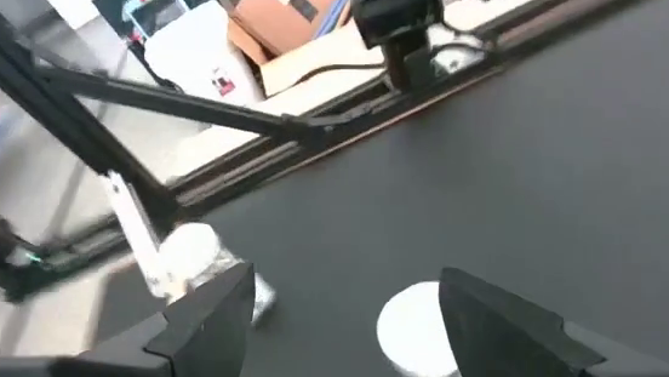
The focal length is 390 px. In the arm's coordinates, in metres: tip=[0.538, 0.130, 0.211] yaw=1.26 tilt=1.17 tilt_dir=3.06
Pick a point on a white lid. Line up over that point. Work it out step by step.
White lid: at (412, 337)
Spot straight below the gripper: below the picture
Offset right in the picture ≈ -0.010 m
Offset up in the picture ≈ 0.026 m
Picture right, in the arm's axes = (cos(yaw), sin(yaw)) = (cos(1.26), sin(1.26)) = (0.306, 0.952)
Picture up, in the arm's axes = (-sin(yaw), cos(yaw)) = (-0.952, 0.306)
Move = offset right * picture right + offset up * picture up = -0.010 * (0.306, 0.952) + 0.026 * (-0.952, 0.306) = (-0.028, -0.002) m
New position = tip + move = (0.538, 0.130) + (-0.028, -0.002) = (0.510, 0.128) m
Length of the move = sqrt((-0.028)^2 + (-0.002)^2) = 0.028 m
Lined up to begin with (within 0.02 m)? 0.028 >= 0.02, so no
